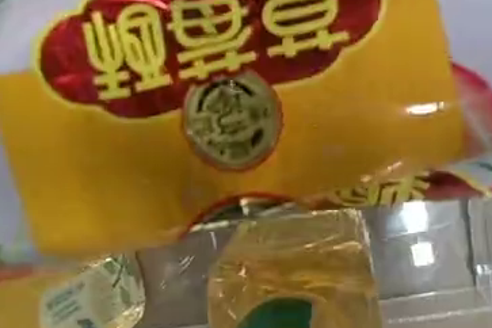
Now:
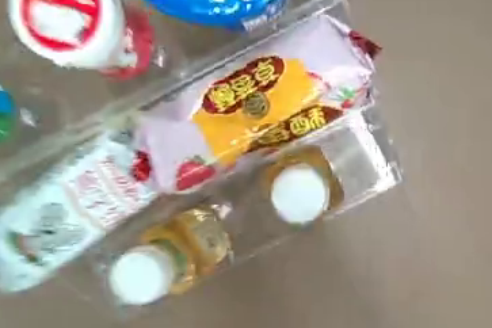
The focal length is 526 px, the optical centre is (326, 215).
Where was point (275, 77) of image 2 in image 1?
[334, 43]
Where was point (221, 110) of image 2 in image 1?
[109, 96]
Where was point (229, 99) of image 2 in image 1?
[148, 67]
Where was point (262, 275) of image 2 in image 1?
out of view
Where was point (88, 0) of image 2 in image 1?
out of view
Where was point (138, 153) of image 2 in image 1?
out of view
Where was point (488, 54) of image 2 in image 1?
out of view
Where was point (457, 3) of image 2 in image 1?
out of view
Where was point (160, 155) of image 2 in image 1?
out of view
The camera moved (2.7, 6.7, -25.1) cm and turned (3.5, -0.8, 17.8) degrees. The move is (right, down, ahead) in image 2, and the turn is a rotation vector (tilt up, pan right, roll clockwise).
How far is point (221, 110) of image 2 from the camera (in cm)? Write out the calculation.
Match in image 1: (109, 96)
Lens distortion: small
Corrected for the turn = (109, 96) rotated by (-3.5, 0.8, -17.8) degrees = (98, 199)
Shift in x = 98 - 221 = -123 px
Pixels from centre = 98 - 326 = -228 px
Depth = (focal length * move right - pixels from centre * move ahead) / shift = (526 * 2.7 - (-228) * (-25.1)) / (-123) = (1420.2 - 5722.8) / (-123) = -4302.6 / (-123) = 35.0 cm
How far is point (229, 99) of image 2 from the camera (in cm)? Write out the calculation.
Match in image 1: (148, 67)
Lens distortion: small
Corrected for the turn = (148, 67) rotated by (-3.5, 0.8, -17.8) degrees = (127, 160)
Shift in x = 127 - 229 = -102 px
Pixels from centre = 127 - 326 = -199 px
Depth = (focal length * move right - pixels from centre * move ahead) / shift = (526 * 2.7 - (-199) * (-25.1)) / (-102) = (1420.2 - 4994.9) / (-102) = -3574.7 / (-102) = 35.0 cm
